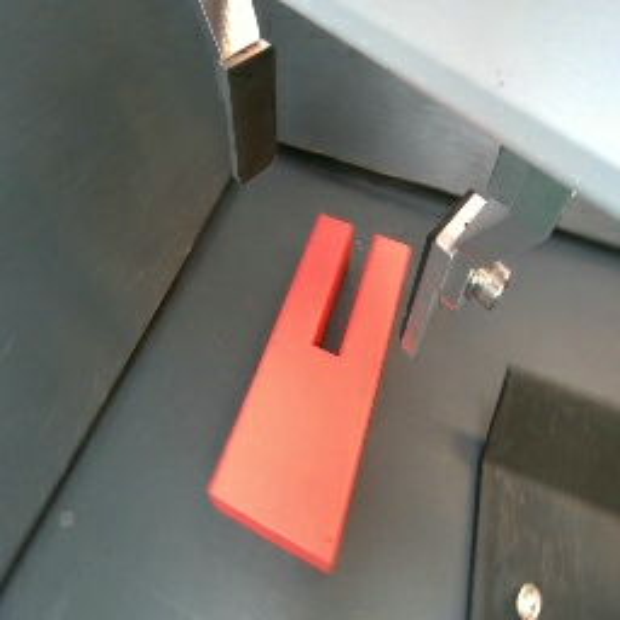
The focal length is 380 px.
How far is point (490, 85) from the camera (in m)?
0.064
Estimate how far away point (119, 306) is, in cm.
22.7
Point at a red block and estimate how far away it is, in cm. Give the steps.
Location: (286, 468)
Opposite edges: (257, 368), (369, 409)
Apparent span = √((369 − 257)² + (409 − 368)²) = 119 px
True span ≈ 6.1 cm
Depth = focal length × true span ÷ apparent span = 380 × 6.1 ÷ 119 = 19.5 cm
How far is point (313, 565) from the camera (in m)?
0.186
